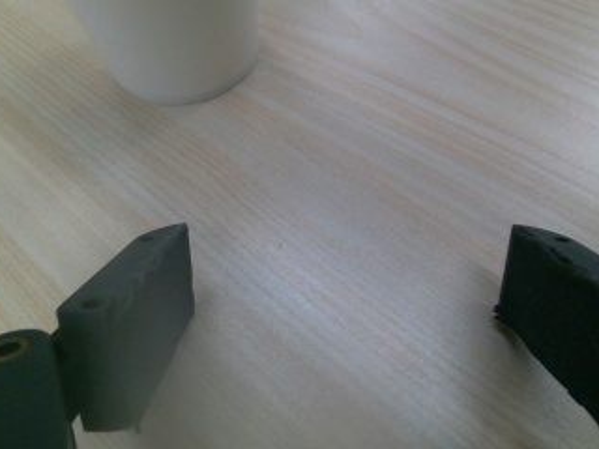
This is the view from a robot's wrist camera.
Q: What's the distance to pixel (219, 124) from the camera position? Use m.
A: 0.147 m
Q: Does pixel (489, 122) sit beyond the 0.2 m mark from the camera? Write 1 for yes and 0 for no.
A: 0
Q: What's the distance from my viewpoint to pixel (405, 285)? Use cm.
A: 11.7 cm
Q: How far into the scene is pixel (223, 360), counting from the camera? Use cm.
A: 10.5 cm
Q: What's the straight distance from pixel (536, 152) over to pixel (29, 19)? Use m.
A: 0.211 m
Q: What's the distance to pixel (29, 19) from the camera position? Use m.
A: 0.176 m
